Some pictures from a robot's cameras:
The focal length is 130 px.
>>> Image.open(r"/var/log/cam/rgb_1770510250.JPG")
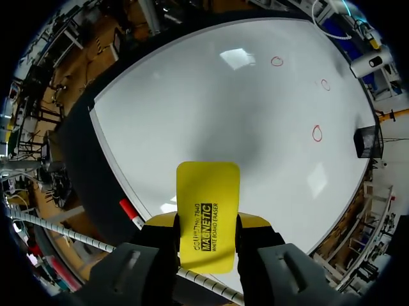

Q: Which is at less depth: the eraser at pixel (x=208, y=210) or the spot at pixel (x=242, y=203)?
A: eraser at pixel (x=208, y=210)
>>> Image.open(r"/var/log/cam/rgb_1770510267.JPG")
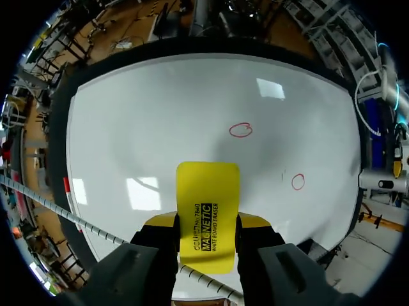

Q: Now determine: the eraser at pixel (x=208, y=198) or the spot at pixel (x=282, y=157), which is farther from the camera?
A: spot at pixel (x=282, y=157)
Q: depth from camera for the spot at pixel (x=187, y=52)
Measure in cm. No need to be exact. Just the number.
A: 20
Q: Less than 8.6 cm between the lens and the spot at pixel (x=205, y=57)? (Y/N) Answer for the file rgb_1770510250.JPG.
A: N
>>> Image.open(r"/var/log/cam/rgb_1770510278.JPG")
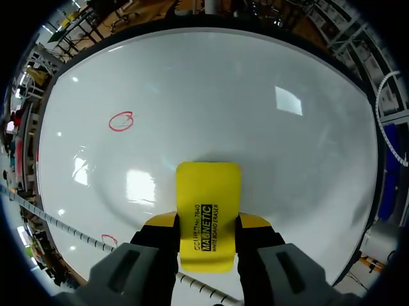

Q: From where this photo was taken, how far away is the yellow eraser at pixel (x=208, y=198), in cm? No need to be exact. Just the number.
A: 9
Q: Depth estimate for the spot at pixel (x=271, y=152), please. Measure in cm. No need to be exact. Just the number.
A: 12
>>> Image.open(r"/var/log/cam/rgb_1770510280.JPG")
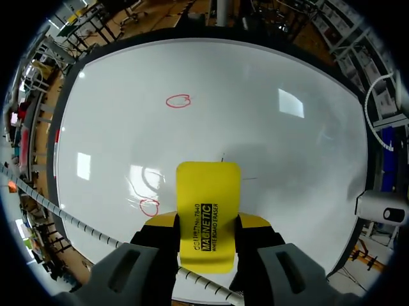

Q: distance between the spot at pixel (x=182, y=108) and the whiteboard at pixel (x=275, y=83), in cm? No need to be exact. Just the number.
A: 16
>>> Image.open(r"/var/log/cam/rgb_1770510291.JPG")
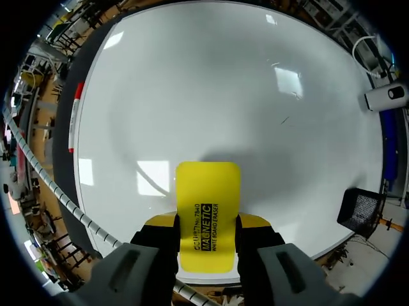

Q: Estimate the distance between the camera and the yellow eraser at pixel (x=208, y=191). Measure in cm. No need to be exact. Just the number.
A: 9
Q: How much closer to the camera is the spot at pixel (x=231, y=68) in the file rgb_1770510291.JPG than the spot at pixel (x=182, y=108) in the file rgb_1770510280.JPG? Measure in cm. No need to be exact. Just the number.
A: 4
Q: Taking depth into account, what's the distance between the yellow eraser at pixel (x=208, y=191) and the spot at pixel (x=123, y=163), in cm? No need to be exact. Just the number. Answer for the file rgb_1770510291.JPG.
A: 13
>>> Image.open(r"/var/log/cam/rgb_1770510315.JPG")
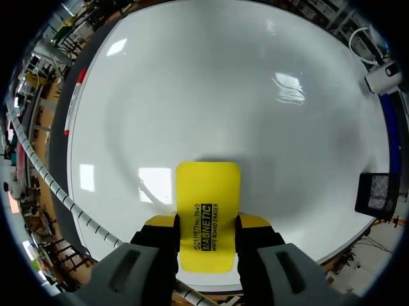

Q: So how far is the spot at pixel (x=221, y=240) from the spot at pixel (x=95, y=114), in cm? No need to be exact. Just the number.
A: 22
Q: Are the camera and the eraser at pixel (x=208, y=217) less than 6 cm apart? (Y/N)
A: N
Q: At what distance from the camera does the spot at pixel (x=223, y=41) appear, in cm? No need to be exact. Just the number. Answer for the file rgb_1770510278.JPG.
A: 13
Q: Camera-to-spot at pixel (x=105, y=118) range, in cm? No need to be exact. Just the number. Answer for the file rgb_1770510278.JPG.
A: 13
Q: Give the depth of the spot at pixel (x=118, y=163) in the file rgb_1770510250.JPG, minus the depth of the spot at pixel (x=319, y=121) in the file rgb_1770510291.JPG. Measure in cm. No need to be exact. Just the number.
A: 4
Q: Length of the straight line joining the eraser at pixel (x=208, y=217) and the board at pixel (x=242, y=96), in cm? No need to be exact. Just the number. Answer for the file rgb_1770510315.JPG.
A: 12
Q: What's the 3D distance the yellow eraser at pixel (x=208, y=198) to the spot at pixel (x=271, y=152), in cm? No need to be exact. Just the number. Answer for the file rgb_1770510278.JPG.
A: 8
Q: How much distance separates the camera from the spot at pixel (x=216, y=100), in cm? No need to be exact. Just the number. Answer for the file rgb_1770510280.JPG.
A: 19
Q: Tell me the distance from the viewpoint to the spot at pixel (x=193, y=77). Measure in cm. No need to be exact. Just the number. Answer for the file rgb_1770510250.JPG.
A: 20
